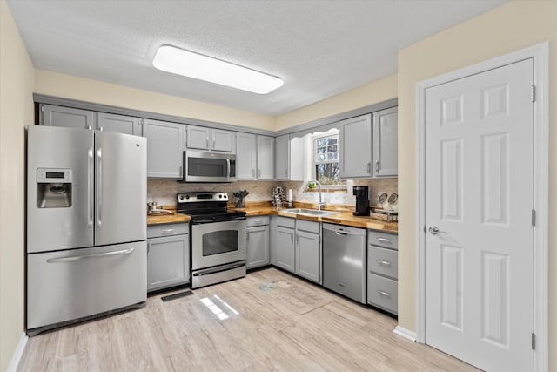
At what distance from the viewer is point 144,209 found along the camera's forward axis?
2889 millimetres

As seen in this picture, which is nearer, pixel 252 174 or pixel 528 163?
pixel 528 163

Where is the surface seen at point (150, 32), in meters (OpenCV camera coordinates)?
(-1.00, -1.20, 2.12)

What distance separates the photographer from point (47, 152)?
2.39 m

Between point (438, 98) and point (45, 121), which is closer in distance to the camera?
point (438, 98)

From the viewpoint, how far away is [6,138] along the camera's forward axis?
1.76 meters

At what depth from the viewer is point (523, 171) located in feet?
5.61

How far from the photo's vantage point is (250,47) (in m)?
2.35

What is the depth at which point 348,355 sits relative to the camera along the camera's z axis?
206 cm

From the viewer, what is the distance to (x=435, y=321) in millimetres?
2154

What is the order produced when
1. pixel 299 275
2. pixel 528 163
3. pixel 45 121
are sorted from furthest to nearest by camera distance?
pixel 299 275
pixel 45 121
pixel 528 163

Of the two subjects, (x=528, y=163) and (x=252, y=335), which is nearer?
(x=528, y=163)

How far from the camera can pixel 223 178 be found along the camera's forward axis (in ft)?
12.9

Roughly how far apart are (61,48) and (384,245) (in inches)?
136

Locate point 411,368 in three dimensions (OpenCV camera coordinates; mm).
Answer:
(937, 1284, 1912)

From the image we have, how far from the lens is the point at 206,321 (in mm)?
2588

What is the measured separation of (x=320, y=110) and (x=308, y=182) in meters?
1.23

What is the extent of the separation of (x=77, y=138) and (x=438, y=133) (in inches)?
124

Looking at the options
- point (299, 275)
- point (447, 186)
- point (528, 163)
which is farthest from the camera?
point (299, 275)

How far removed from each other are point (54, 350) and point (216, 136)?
2.85m

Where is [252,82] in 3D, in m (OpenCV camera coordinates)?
(-0.30, -1.19, 3.12)

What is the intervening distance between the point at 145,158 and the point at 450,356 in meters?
3.26

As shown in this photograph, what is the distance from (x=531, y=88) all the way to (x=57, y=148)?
11.9 feet
